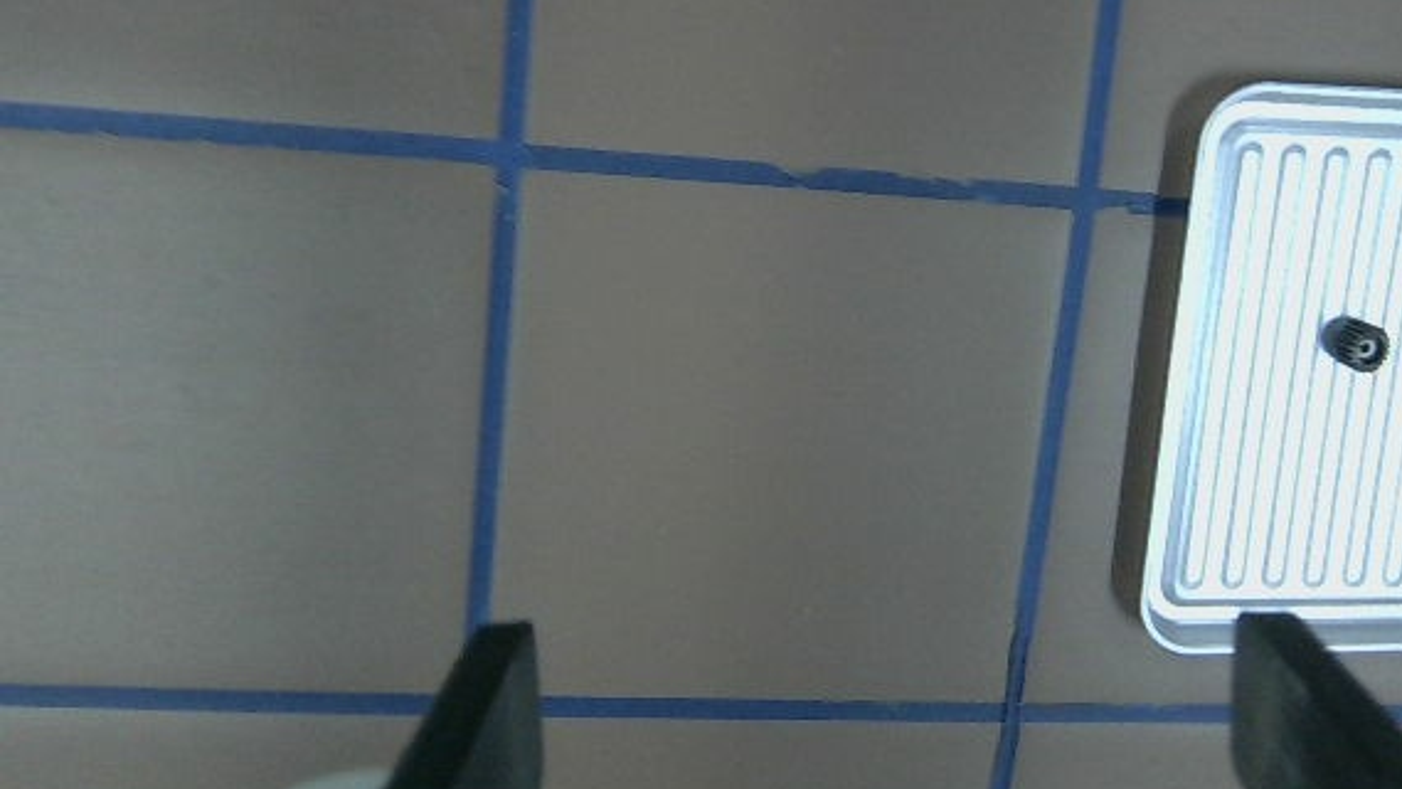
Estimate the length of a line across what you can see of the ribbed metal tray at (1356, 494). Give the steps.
Real size: about 24.7 cm
Opposite edges: (1345, 647), (1393, 92)
Size in pixels = sqrt((1393 - 1345)^2 + (647 - 92)^2) = 557 px
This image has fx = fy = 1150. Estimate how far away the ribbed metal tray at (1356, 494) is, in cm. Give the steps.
Distance = focal length * real size / size in pixels = 1150 * 24.7 / 557 = 51.0 cm
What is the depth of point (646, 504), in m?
0.467
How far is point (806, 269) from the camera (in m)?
0.456
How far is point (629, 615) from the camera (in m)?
0.475
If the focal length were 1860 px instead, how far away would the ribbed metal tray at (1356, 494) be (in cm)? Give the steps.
Distance = focal length * real size / size in pixels = 1860 * 24.7 / 557 = 82.5 cm
